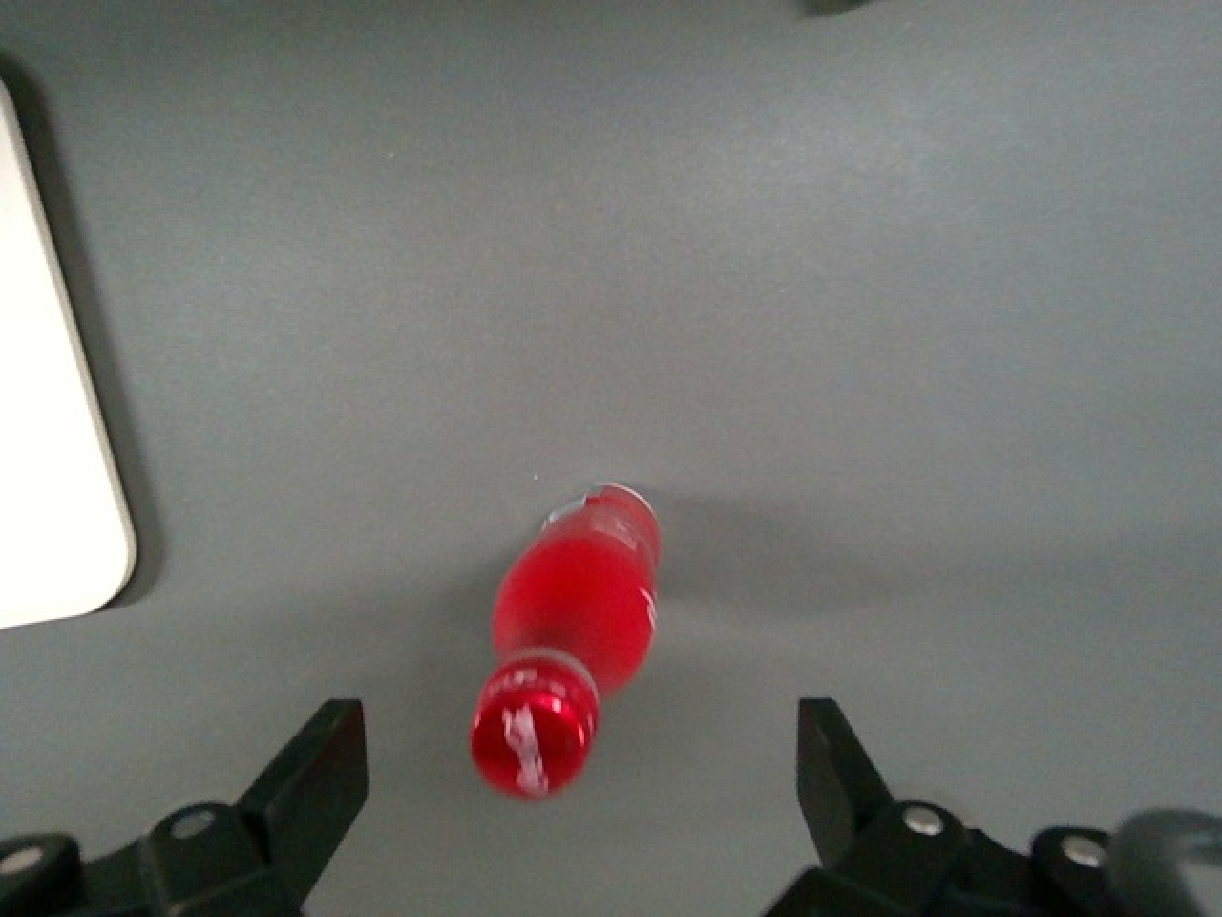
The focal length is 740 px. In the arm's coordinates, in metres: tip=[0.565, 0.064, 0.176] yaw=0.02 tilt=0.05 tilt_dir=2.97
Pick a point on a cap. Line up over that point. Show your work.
Cap: at (537, 711)
Where the gripper would land: (573, 712)
Error right in the image ≈ -0.005 m
Error up in the image ≈ 0.006 m
Image right, in the arm's axes = (cos(yaw), sin(yaw)) = (cos(0.02), sin(0.02)) = (1.000, 0.020)
Image up, in the arm's axes = (-sin(yaw), cos(yaw)) = (-0.020, 1.000)
Move = error right · image right + error up · image up = -0.005 · (1.000, 0.020) + 0.006 · (-0.020, 1.000) = (-0.005, 0.006) m
Target = tip + move = (0.565, 0.064) + (-0.005, 0.006) = (0.560, 0.070) m
Distance to move = √((-0.005)² + 0.006²) = 0.008 m
Lined up before the move (within 0.02 m)? 0.008 < 0.02, so yes
